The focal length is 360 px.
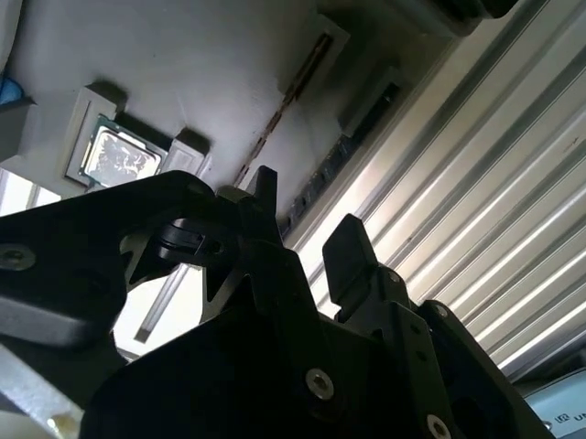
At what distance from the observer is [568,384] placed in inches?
10.17

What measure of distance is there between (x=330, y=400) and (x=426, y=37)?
6.51 inches

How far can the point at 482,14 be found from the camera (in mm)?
110

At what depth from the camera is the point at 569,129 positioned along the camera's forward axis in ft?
0.637

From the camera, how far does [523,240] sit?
230 millimetres

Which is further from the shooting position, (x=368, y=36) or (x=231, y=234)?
(x=368, y=36)

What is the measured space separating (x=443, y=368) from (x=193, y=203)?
0.082 meters

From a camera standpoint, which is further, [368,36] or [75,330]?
[368,36]

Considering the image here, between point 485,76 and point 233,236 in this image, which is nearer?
point 233,236

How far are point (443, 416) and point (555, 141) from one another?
19.2 centimetres

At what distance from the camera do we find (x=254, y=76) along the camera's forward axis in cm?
17.4

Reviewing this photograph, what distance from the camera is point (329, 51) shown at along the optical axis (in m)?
0.150

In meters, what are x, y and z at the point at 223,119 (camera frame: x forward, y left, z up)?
(0.185, 0.035, 0.051)

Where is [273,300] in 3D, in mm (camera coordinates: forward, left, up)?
(78, 4, -18)

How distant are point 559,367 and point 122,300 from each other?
34.3 centimetres

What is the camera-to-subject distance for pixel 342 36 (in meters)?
0.146

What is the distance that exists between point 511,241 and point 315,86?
0.528 ft

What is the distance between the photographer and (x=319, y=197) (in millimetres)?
189

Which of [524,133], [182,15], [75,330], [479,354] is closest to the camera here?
[75,330]

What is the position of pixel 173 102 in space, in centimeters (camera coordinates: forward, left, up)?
(18.1, 6.0, 5.8)

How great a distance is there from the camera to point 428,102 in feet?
0.616

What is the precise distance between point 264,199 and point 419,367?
0.236ft

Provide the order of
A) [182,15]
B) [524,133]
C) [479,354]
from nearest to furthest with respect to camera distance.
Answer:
[479,354] < [182,15] < [524,133]
